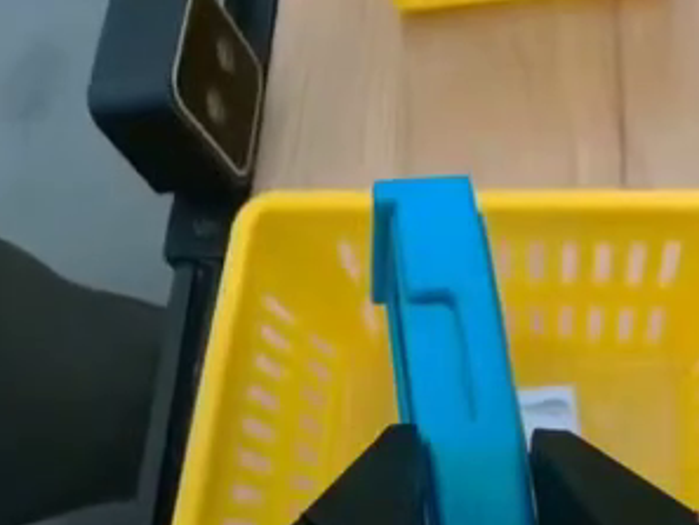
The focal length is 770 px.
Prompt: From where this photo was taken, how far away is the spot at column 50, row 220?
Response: Around 124.2 centimeters

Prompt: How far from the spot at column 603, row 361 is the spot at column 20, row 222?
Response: Around 121.7 centimeters

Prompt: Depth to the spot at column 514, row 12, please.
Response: Around 24.6 centimeters

